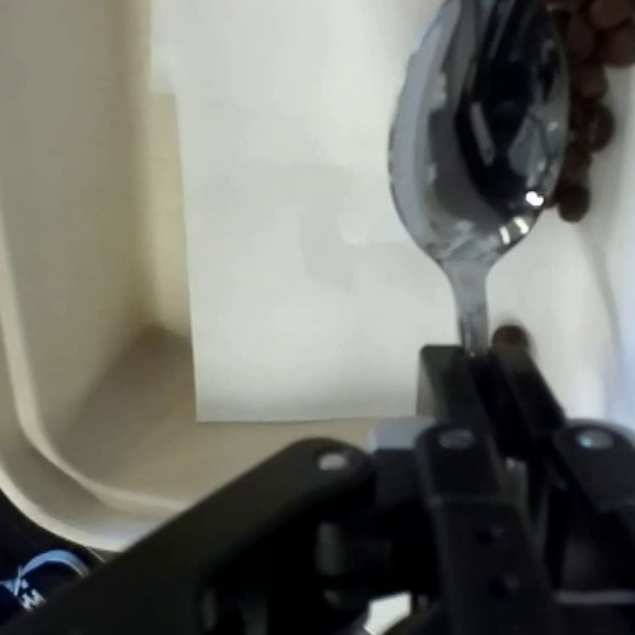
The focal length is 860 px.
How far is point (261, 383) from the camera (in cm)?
22.9
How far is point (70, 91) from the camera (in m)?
0.187
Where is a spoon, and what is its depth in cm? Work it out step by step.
Position in the image: (480, 109)
Endpoints: (390, 139), (557, 179)
Size in the image = √((557 − 390)² + (179 − 139)²) = 172 px
Real size ≈ 3.3 cm
Depth = focal length × real size / size in the image = 860 × 3.3 / 172 = 16.5 cm
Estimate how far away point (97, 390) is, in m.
0.230
